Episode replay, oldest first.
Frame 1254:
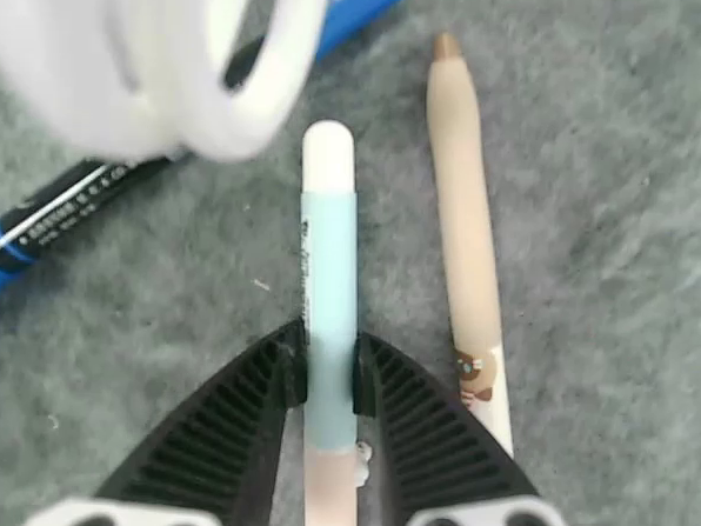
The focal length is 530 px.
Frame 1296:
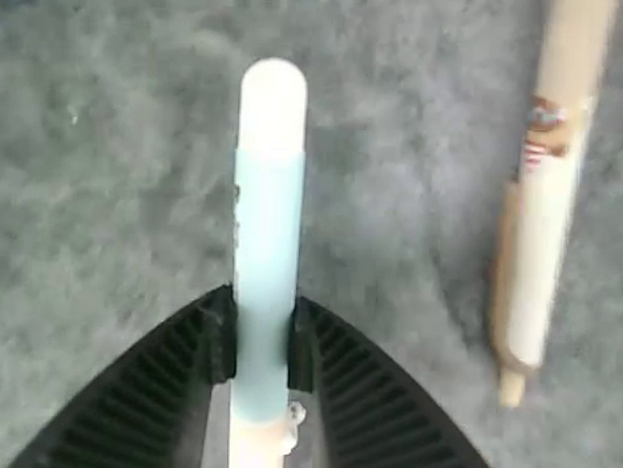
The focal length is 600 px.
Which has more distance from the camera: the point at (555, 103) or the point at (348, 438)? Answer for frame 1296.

The point at (555, 103).

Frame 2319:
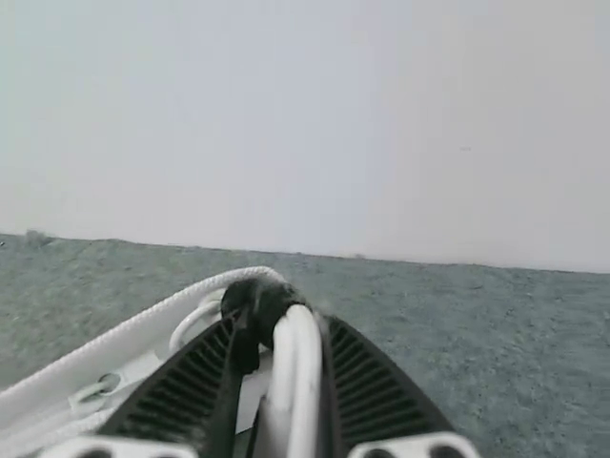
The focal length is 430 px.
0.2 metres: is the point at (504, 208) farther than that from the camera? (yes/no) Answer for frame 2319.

Yes.

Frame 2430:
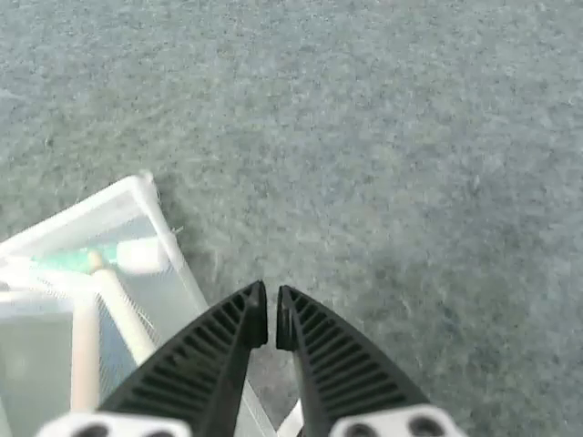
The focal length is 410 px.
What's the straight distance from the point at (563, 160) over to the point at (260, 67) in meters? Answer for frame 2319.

Around 0.289 metres.

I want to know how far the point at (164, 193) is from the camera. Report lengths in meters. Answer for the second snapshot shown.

Around 0.132 metres.

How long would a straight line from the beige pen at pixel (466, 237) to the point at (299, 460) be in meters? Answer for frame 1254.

Around 0.067 metres.

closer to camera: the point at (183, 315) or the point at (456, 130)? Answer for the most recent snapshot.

The point at (183, 315).

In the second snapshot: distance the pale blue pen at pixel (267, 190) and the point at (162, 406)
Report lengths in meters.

Around 0.042 metres.

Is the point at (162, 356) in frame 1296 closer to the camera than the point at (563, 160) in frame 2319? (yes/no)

Yes.

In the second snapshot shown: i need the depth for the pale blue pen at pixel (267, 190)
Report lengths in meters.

Around 0.112 metres.

